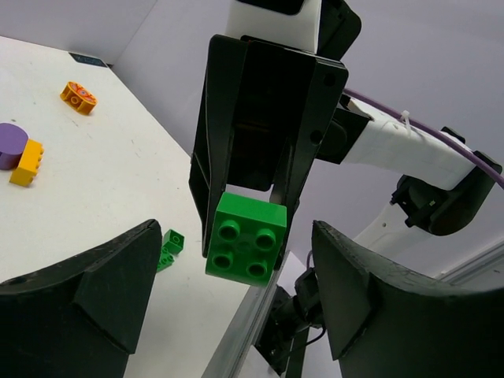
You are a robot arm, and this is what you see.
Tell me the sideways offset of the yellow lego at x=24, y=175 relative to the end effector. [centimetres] 29.3 left
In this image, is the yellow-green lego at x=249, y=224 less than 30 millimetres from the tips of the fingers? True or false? True.
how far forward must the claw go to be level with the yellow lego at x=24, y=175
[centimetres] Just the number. 19.2
